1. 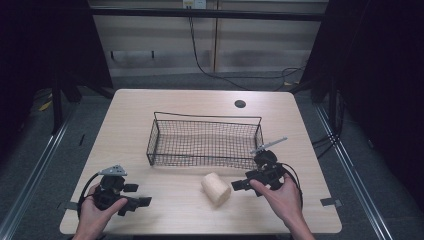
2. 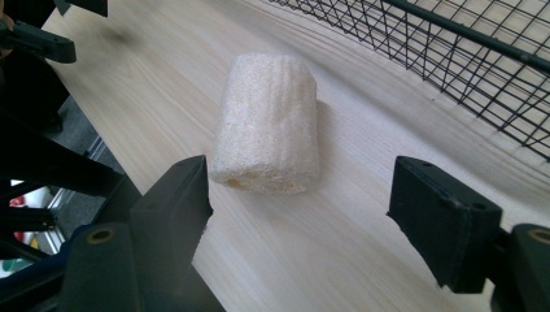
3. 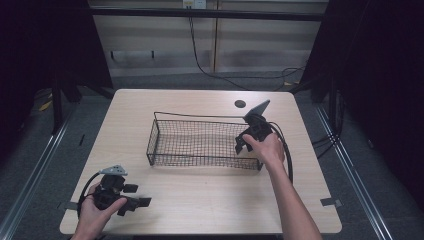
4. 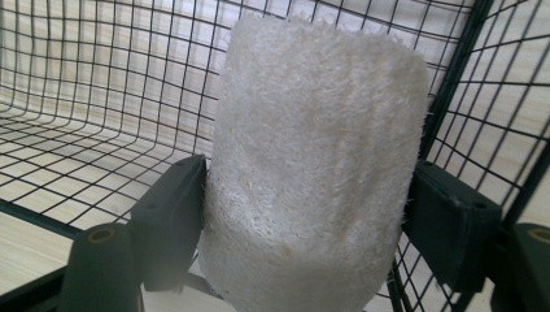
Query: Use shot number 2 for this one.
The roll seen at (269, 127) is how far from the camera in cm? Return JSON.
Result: {"estimate_cm": 15.3}
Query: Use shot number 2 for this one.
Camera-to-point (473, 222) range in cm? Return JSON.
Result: {"estimate_cm": 6.6}
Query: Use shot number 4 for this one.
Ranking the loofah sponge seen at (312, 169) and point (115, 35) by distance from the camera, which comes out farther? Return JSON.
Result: {"estimate": "point (115, 35)"}
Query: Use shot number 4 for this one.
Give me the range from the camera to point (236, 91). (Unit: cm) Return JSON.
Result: {"estimate_cm": 6.9}
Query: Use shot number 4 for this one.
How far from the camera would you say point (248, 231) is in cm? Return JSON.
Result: {"estimate_cm": 7.4}
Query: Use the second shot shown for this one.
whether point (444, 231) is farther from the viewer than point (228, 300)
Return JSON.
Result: {"estimate": false}
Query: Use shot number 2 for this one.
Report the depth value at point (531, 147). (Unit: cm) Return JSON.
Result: {"estimate_cm": 15.2}
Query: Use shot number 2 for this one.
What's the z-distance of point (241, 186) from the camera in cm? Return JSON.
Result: {"estimate_cm": 18.5}
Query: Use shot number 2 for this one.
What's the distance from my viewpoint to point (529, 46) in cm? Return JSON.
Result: {"estimate_cm": 16.3}
